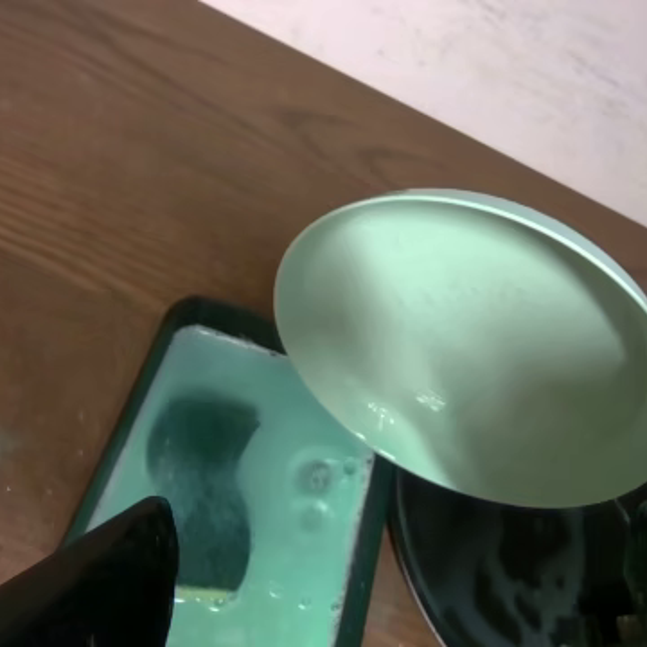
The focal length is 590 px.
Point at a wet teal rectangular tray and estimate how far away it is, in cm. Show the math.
Position in the image: (229, 443)
Opposite edges: (111, 435), (377, 554)
Size in pixels = sqrt((377 - 111)^2 + (554 - 435)^2) = 291 px
True size ≈ 19.9 cm
Depth = focal length * true size / size in pixels = 590 * 19.9 / 291 = 40.3 cm
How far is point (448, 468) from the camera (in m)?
0.33
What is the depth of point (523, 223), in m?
0.21
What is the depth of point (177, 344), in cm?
42.6
